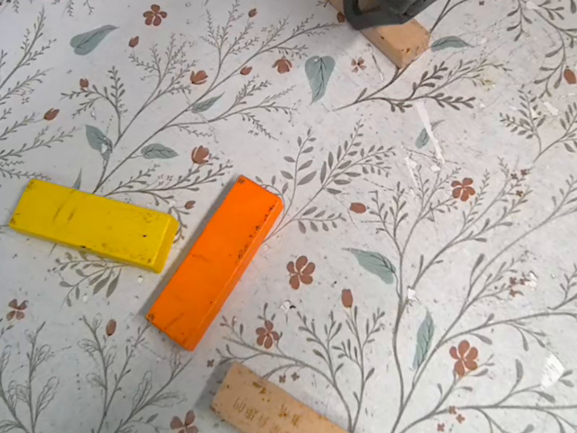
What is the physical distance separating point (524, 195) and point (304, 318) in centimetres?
14.0

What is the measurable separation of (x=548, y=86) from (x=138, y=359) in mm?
280

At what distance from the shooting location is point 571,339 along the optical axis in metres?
0.278

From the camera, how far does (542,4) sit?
0.340 metres

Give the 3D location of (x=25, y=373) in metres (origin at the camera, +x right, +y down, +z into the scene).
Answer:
(-0.136, 0.075, 0.304)

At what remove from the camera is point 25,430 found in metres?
0.296

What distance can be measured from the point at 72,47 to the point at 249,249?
0.189 meters

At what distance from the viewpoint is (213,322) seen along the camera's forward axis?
0.990 feet

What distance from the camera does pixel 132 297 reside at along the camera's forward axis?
0.310 m

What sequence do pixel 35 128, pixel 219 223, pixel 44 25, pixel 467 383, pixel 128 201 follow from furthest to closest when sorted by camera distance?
pixel 44 25
pixel 35 128
pixel 128 201
pixel 219 223
pixel 467 383

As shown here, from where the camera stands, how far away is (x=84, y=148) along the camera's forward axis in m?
0.344

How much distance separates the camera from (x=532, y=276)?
0.949ft

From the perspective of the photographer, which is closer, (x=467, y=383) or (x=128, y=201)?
(x=467, y=383)

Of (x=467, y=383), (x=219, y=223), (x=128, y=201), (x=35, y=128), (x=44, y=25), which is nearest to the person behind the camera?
(x=467, y=383)

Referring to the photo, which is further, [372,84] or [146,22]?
[146,22]

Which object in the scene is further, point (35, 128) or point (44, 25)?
point (44, 25)

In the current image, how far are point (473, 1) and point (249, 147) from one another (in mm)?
177

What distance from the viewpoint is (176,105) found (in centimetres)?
34.7

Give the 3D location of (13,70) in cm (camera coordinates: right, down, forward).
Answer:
(-18.3, -9.3, 36.9)

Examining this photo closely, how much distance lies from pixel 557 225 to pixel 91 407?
0.864 ft

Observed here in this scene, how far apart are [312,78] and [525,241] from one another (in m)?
0.157

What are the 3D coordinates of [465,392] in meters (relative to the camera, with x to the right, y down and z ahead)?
(0.089, 0.081, 0.277)

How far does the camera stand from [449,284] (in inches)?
11.53
